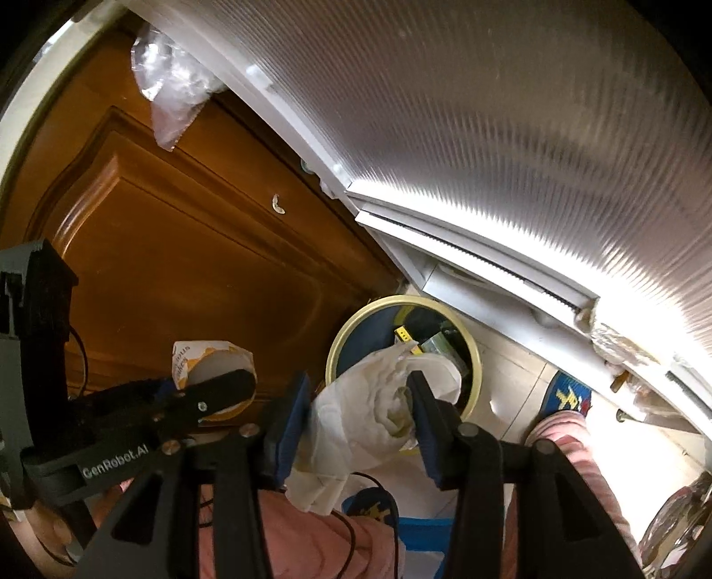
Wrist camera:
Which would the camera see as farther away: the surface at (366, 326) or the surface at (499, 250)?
The surface at (366, 326).

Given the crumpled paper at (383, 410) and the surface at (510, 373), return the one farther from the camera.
The surface at (510, 373).

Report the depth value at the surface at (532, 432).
39.9cm.

